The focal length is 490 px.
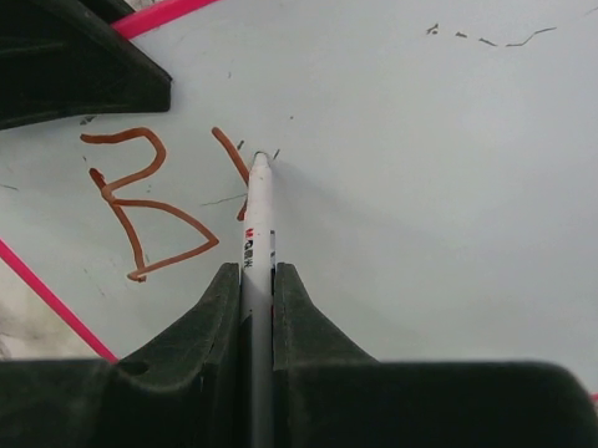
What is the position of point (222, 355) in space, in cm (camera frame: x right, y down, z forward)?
(-1.2, 2.1, 7.9)

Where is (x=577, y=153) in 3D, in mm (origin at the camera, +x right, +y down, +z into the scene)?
(109, -28, 193)

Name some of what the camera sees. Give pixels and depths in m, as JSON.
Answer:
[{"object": "white marker", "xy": [258, 208], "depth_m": 0.155}, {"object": "board", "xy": [479, 158], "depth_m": 0.190}]

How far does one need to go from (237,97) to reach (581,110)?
0.13m

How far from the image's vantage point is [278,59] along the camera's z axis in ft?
0.52

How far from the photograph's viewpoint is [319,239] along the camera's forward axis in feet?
0.68

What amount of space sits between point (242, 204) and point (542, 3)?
0.406ft

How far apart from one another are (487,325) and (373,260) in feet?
0.26

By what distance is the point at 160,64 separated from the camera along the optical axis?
0.506 ft

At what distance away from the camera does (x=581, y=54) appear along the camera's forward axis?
0.17 meters

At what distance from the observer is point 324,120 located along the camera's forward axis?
0.17m

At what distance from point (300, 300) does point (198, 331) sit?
0.090 ft

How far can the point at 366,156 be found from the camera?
0.18 m

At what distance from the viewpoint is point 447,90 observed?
0.559 ft

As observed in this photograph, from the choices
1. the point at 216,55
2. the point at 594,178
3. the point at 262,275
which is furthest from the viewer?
the point at 594,178

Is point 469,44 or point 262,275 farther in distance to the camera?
point 469,44

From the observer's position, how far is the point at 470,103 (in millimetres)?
175

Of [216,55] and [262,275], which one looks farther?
[216,55]
